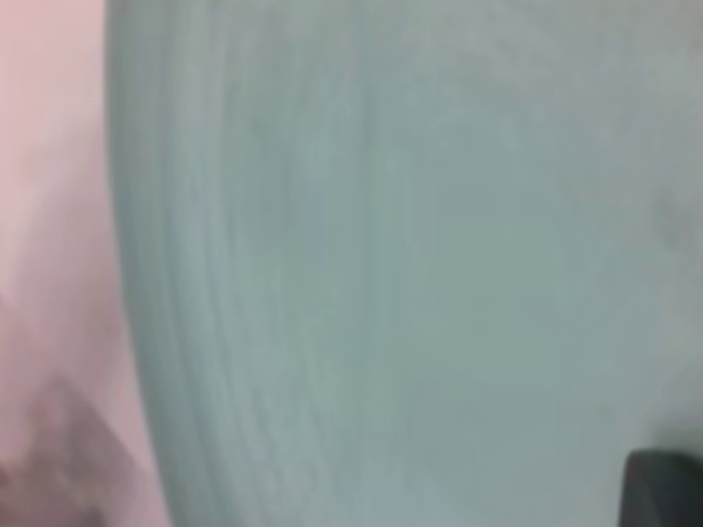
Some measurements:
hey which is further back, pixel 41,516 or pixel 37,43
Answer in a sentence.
Of the two, pixel 41,516 and pixel 37,43, the farther is pixel 41,516.

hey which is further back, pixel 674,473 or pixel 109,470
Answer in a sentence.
Of the two, pixel 674,473 and pixel 109,470, the farther is pixel 109,470.

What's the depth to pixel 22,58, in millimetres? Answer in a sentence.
Pixel 22,58 appears at a camera distance of 619 millimetres.

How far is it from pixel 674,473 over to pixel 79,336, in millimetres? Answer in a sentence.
The segment joining pixel 674,473 and pixel 79,336 has a length of 479 millimetres.

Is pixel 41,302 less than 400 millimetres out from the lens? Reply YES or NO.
NO

